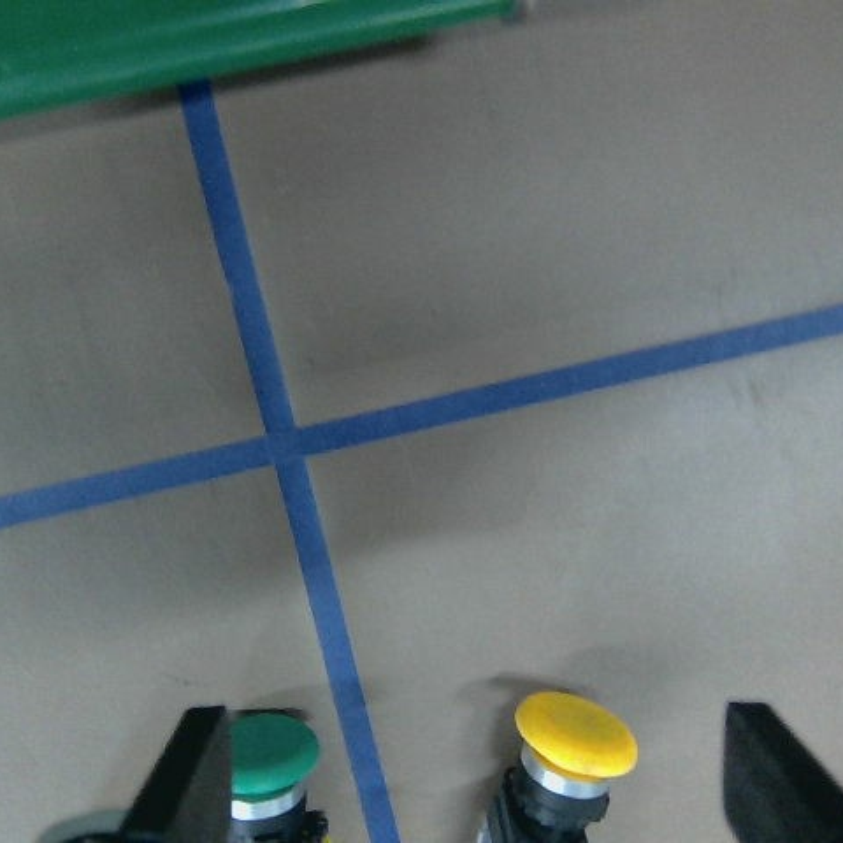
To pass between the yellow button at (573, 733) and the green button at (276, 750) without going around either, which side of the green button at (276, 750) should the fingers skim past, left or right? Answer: right
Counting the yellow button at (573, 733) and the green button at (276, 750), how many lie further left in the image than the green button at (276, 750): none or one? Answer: none
